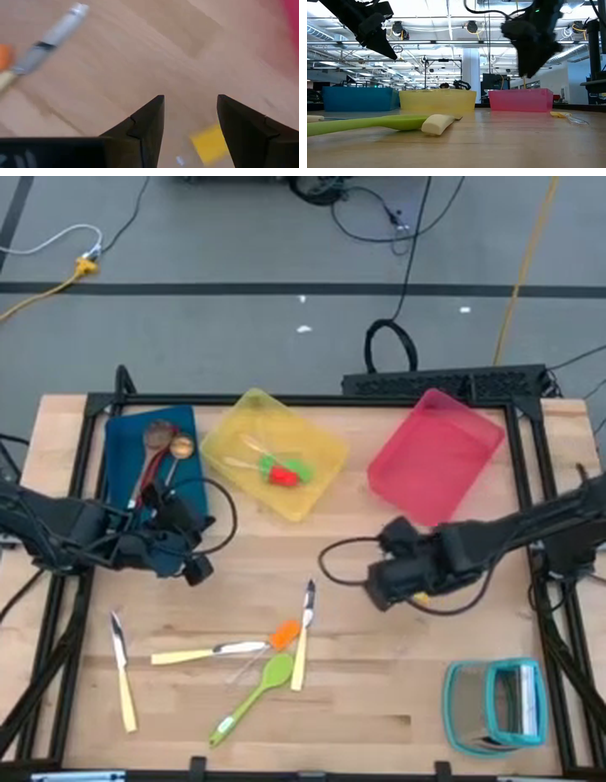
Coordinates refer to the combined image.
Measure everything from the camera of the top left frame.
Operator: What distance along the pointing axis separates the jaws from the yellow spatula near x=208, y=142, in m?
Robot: 0.056 metres
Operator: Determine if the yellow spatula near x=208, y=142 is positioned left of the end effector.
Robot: No
